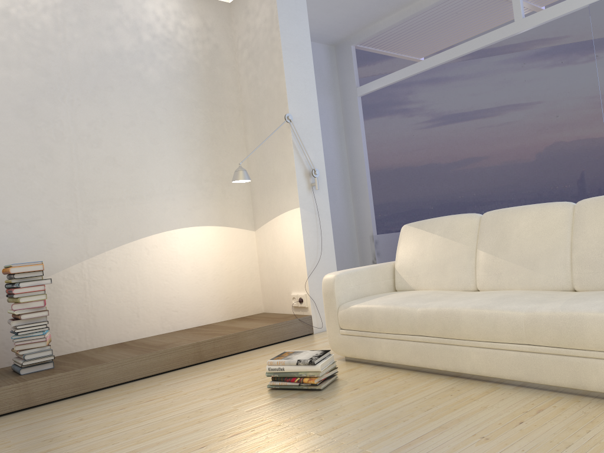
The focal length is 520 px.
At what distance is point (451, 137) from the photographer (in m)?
10.4

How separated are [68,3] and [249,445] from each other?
369cm

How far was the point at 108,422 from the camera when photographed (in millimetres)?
2632

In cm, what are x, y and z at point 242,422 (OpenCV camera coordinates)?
(-27, 90, 240)

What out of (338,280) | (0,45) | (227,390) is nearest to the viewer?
(227,390)

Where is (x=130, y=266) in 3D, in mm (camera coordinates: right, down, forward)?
(-1387, 326, 4219)

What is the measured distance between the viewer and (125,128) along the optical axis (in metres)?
4.31

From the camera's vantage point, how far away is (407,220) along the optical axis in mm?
10561

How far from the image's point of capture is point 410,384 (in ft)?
8.85

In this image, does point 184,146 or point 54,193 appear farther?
point 184,146

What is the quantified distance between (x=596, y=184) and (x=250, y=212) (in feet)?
25.7

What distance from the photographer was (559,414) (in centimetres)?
207

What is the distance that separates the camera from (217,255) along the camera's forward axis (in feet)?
15.6

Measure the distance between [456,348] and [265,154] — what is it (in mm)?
2722

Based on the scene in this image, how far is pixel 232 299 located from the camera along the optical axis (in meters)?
4.79

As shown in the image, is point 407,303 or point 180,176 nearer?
point 407,303

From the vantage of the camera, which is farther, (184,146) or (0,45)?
(184,146)

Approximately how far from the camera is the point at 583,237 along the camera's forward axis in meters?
2.76

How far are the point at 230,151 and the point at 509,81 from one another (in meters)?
7.41

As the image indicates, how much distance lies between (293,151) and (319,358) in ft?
7.06

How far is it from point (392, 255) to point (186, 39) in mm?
4211

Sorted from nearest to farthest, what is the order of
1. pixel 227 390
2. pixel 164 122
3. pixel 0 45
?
pixel 227 390
pixel 0 45
pixel 164 122

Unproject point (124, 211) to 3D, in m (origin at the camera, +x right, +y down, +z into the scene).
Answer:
(-1.43, -0.12, 4.23)
